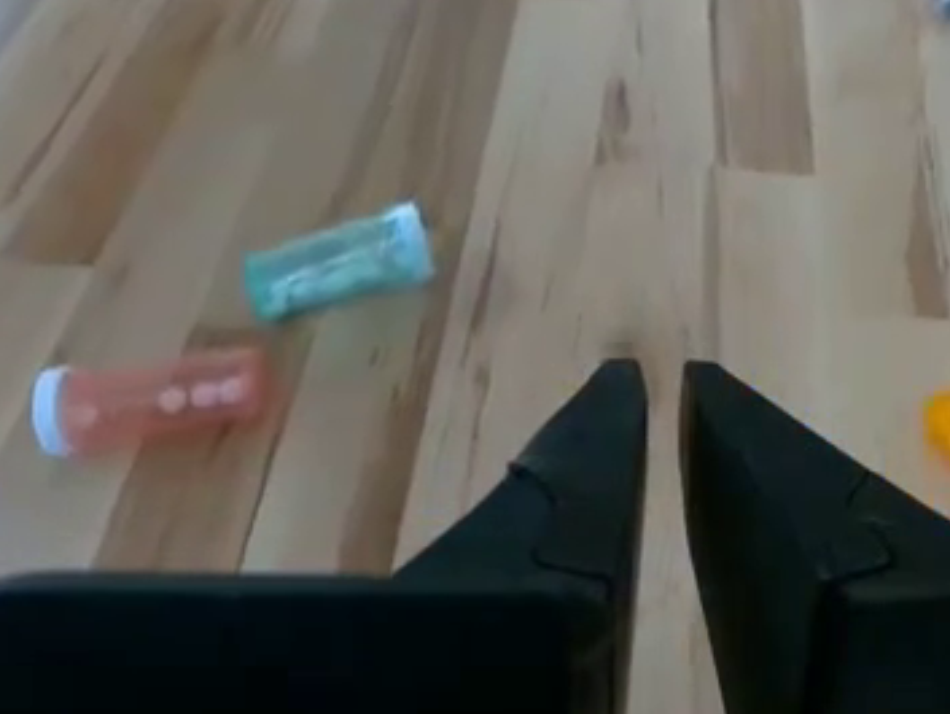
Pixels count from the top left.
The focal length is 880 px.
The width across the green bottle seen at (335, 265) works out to 1 inch.
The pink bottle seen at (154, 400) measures 1 inch across.
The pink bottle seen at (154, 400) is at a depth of 11 inches.
